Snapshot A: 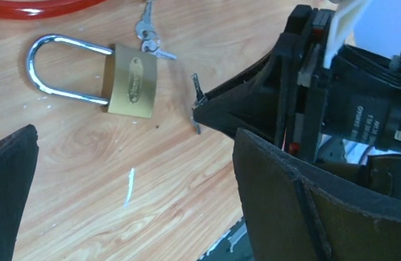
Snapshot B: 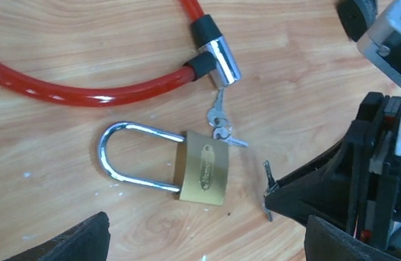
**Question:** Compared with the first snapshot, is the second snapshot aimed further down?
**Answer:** no

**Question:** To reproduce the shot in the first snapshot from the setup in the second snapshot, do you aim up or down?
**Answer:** down

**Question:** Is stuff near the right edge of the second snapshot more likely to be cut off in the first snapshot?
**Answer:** no

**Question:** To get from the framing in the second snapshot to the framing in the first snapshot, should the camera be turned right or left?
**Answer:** right

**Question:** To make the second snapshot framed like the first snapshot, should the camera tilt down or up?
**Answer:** down

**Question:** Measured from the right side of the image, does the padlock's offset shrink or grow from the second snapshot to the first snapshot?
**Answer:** grow

